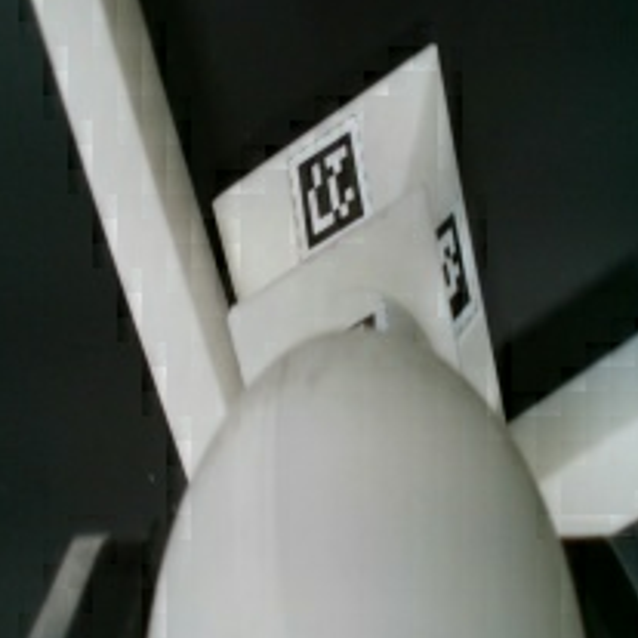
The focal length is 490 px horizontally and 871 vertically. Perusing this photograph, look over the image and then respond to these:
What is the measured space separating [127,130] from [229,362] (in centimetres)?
5.7

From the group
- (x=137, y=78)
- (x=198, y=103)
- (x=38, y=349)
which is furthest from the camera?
(x=38, y=349)

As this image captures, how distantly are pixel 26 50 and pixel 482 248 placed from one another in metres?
0.179

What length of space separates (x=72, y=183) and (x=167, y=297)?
0.060 meters

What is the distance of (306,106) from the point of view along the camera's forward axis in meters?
0.181

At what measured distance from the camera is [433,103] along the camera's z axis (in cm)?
16.9

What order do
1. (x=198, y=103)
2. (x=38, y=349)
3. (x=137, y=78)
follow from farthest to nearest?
(x=38, y=349), (x=198, y=103), (x=137, y=78)

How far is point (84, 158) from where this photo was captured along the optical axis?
0.158 metres

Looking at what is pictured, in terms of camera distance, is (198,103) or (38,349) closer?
(198,103)

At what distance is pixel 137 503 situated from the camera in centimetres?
21.6

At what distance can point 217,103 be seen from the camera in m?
0.183

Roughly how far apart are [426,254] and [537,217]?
3.13 inches

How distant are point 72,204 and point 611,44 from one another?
204 millimetres

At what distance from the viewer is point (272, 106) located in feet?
0.598

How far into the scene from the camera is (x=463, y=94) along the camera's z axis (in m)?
0.177

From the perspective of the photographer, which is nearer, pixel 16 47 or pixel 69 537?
pixel 16 47

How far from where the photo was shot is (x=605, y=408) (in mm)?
170

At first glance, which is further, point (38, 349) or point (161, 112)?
point (38, 349)

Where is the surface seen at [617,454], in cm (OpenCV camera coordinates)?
(10.2, 2.6, 16.7)

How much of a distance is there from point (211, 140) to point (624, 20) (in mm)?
150

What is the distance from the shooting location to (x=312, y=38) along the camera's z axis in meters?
0.177

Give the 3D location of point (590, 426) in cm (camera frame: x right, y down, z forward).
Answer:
(9.4, 2.1, 17.0)

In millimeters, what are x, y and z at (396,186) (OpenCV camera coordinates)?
(26, -26, 166)
